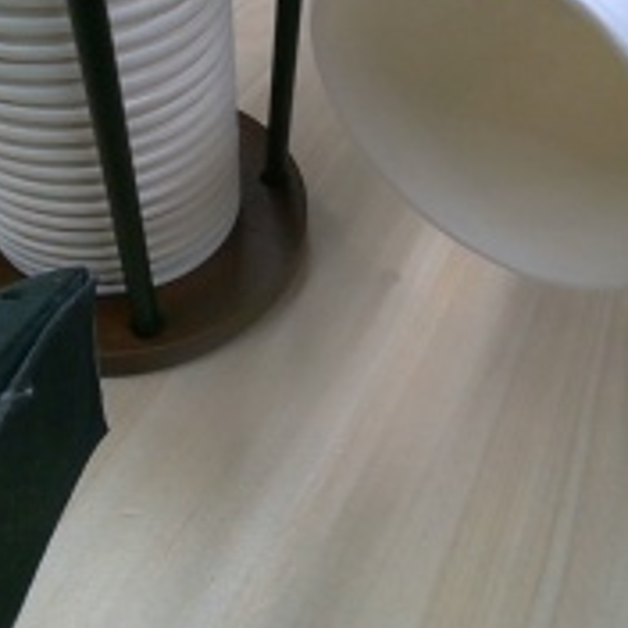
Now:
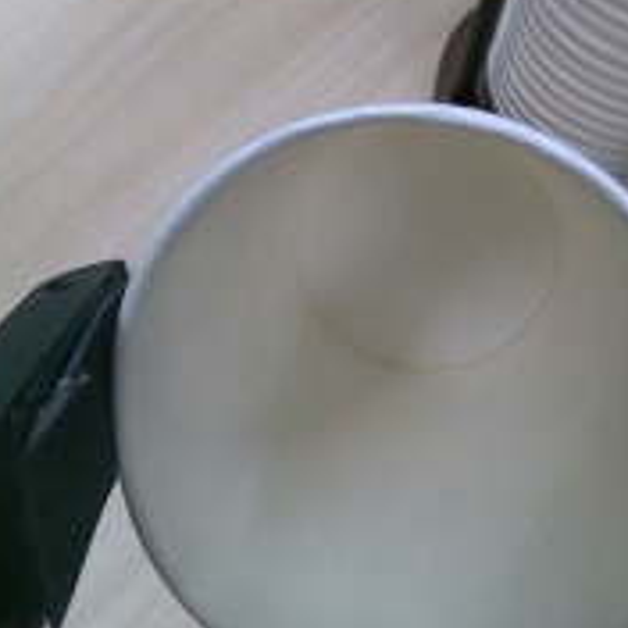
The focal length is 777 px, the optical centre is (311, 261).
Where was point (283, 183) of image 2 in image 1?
out of view
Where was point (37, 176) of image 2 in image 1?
out of view
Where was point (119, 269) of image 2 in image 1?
on the gripper
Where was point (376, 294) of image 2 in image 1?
out of view
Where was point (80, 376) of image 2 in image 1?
on the gripper
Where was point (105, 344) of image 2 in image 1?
on the gripper
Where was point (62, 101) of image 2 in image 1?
out of view
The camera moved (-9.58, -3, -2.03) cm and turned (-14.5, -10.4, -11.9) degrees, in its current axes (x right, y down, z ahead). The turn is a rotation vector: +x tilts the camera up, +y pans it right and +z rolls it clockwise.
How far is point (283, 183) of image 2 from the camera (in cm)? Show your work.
Match in image 1: out of view, so can't triangulate
Depth by eye ≈ 10.8 cm
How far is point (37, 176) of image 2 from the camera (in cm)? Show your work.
Match in image 1: out of view, so can't triangulate
Depth by eye ≈ 23.7 cm
